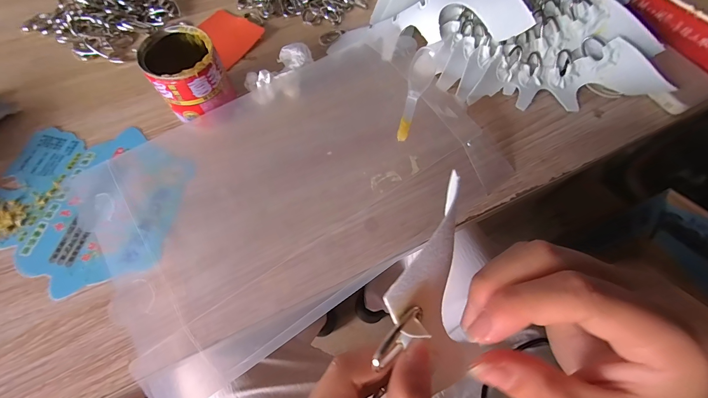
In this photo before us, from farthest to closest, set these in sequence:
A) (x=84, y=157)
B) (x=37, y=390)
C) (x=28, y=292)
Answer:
(x=84, y=157) → (x=28, y=292) → (x=37, y=390)

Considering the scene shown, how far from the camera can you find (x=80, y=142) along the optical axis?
1.006ft

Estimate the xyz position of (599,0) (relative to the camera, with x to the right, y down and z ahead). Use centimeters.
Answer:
(24.6, -19.9, 30.8)

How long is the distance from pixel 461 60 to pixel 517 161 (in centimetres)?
12.4

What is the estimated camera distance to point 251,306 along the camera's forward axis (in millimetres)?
247

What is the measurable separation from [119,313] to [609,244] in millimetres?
881

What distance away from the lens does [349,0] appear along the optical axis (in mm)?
396

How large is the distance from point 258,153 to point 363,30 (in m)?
0.201

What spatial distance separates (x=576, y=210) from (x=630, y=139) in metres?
0.676

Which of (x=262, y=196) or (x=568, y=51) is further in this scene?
(x=568, y=51)

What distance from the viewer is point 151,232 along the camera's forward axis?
0.858 ft

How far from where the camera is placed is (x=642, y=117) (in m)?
0.347

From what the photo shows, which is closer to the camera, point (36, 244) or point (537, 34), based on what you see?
point (36, 244)

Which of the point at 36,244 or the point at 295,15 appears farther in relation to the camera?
the point at 295,15

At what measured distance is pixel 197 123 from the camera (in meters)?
0.309

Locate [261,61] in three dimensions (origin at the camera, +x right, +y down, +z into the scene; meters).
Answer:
(-0.108, -0.160, 0.358)

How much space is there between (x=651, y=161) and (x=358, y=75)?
0.915m

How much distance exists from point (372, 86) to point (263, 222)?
0.562 feet

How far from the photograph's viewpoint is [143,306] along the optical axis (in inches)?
8.59

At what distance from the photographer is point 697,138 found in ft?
2.289

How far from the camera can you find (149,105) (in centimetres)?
32.6

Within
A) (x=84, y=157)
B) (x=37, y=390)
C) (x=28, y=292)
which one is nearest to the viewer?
(x=37, y=390)

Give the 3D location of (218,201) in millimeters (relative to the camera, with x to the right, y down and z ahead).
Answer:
(-125, 2, 284)
